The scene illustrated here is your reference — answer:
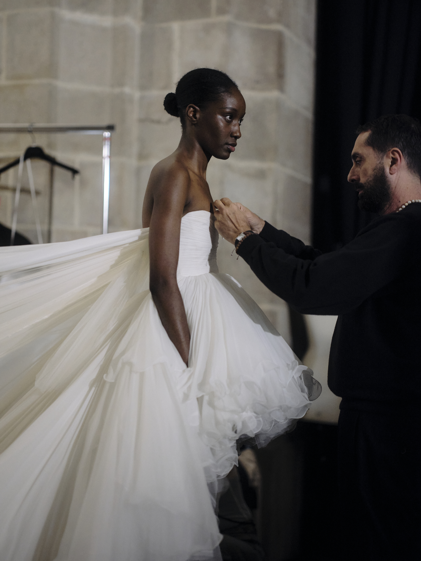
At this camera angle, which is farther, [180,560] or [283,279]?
[283,279]

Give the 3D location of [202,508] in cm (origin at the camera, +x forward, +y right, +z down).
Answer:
(120, -2, 55)

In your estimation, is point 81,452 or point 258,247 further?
point 258,247

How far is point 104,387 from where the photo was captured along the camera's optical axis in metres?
1.32

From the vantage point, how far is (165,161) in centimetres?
153

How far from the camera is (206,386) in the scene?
128 cm

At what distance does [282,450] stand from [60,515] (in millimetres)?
1616

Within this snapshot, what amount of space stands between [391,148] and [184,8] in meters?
1.93

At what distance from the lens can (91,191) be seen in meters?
3.07

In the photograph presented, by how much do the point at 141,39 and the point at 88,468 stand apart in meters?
2.70

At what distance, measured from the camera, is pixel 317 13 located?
333cm

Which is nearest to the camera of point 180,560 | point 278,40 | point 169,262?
point 180,560

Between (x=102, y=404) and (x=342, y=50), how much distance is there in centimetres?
284

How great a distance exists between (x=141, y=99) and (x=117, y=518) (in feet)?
8.41

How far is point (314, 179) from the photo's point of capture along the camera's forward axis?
3.36 meters

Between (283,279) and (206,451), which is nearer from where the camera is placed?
(206,451)

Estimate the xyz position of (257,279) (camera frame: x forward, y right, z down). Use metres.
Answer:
(3.00, 0.28, -0.01)

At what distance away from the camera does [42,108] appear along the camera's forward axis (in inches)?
118

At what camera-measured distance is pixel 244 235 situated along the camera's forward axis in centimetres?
159

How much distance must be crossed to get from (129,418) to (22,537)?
40 cm

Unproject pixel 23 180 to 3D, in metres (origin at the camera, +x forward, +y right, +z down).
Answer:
(3.04, -1.14, -0.61)

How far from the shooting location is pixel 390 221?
60.0 inches

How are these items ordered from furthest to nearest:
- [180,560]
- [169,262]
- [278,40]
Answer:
[278,40], [169,262], [180,560]
